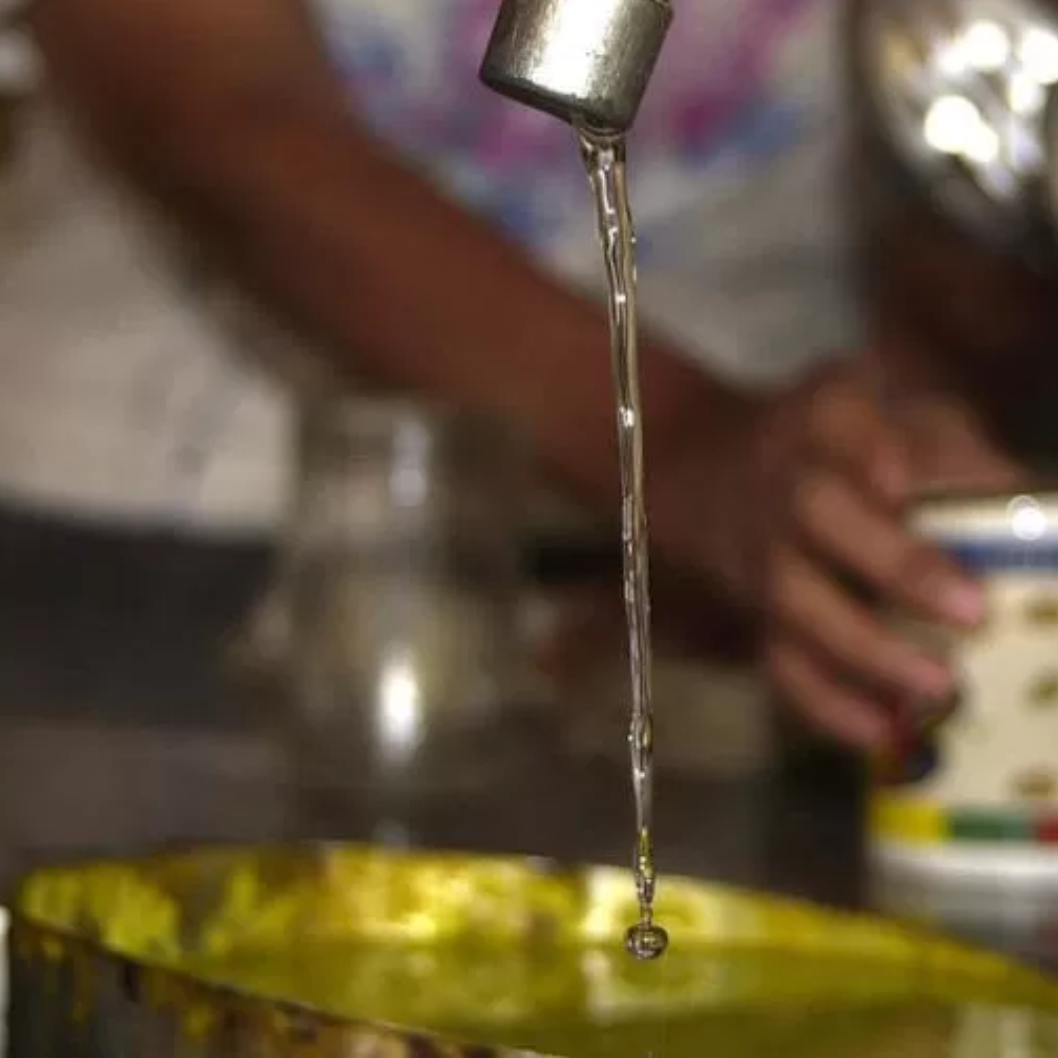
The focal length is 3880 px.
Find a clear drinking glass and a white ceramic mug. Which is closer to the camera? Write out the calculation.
Clear drinking glass: pixel (408, 605), depth ≈ 121.3 cm
White ceramic mug: pixel (1046, 700), depth ≈ 106.3 cm
Comparison: 106.3 < 121.3
Answer: white ceramic mug
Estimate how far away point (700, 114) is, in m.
1.569
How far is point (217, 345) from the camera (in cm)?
161.1
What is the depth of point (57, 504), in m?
1.592
